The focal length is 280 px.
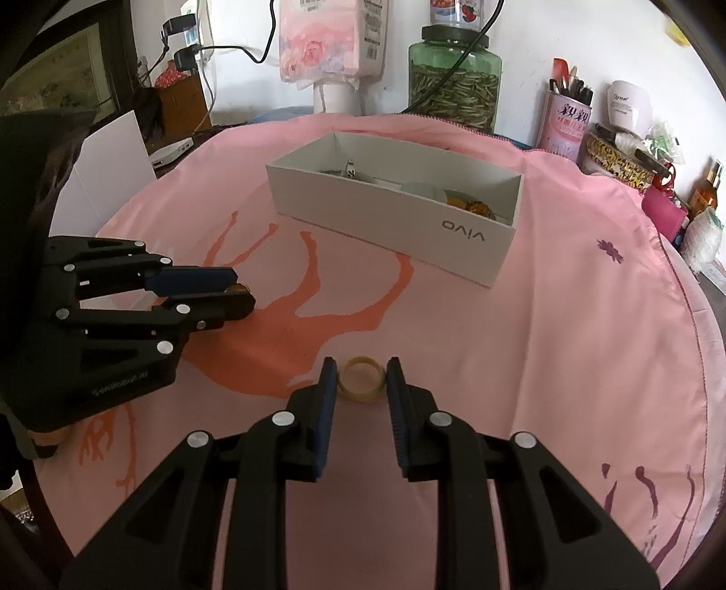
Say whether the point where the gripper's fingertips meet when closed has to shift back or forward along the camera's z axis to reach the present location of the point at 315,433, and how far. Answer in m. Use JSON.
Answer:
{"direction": "back", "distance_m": 0.055}

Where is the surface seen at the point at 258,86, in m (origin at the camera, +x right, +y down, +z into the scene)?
(-0.211, -0.438, 0.428)

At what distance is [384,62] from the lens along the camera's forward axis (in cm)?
31.1

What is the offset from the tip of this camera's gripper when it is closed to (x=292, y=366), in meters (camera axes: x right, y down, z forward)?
(-0.035, -0.001, 0.006)

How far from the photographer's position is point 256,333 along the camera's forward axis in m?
0.149

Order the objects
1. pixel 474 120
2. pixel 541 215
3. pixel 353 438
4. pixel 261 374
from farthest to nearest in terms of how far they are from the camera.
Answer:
pixel 474 120 > pixel 541 215 > pixel 261 374 > pixel 353 438

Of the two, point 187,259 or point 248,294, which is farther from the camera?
point 187,259

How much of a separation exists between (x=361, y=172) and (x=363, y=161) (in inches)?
0.48

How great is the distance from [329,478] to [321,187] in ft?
0.568

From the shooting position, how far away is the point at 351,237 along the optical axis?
200mm

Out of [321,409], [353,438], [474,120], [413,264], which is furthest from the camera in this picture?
[474,120]

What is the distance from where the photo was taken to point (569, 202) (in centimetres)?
23.4

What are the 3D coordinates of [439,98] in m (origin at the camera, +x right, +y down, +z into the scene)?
(0.094, -0.238, 0.260)

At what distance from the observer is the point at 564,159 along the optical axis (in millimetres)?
235

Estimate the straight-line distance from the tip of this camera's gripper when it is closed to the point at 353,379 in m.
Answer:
0.006

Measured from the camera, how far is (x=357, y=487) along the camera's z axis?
9.7cm

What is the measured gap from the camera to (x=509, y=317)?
14.7 cm

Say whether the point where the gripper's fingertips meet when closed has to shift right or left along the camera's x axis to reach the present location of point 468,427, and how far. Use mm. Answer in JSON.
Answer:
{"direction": "right", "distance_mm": 31}

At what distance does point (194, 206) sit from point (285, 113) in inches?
11.56

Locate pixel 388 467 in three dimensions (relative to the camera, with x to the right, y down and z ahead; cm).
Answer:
(1.2, 7.2, 10.2)

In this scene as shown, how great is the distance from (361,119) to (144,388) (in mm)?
343

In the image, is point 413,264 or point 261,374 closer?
point 261,374

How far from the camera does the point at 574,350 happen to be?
0.127 m

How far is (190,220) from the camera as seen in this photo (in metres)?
0.236

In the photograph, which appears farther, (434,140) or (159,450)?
(434,140)

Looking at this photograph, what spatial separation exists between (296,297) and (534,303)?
14.9 cm

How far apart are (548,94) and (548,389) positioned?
34.5cm
